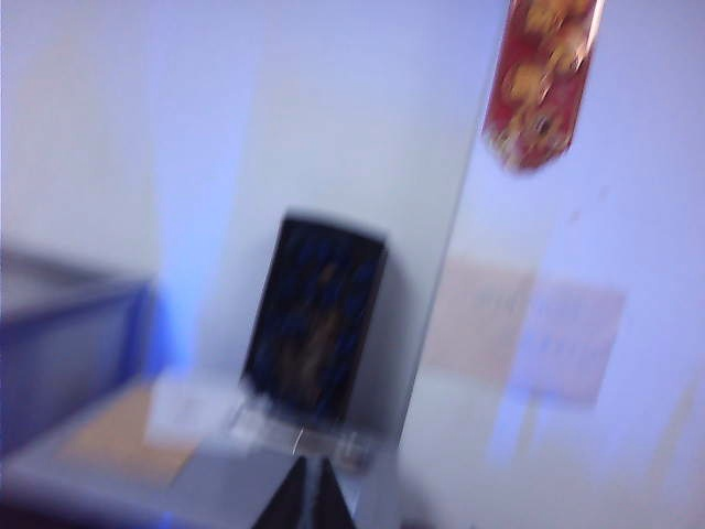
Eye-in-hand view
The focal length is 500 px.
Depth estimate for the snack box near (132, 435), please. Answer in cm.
Roughly 67.2 centimetres from the viewpoint.
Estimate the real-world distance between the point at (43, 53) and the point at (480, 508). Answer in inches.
Looks like 51.9 inches.
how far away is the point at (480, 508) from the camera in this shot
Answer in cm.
Looks like 89.2 centimetres.
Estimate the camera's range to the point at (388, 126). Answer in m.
Close to 1.037 metres.
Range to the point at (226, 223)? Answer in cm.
Around 111.0 centimetres.
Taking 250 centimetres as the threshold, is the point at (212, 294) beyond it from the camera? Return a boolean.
false
